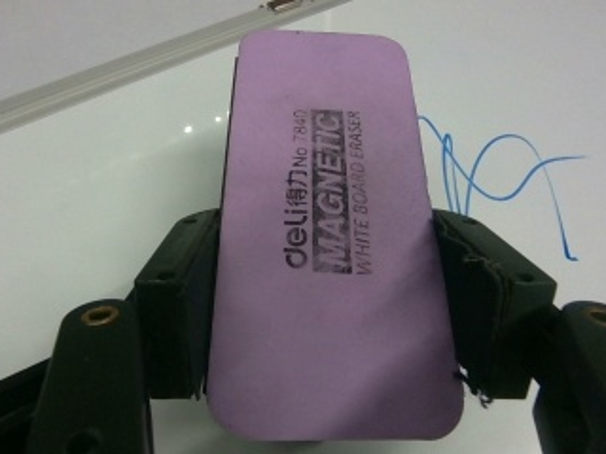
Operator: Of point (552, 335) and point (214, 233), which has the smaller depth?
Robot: Point (552, 335) is closer.
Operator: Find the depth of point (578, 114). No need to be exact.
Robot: 21 cm.
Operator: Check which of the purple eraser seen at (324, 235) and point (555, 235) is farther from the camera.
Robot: I think point (555, 235).
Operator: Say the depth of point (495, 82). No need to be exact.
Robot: 21 cm, roughly.
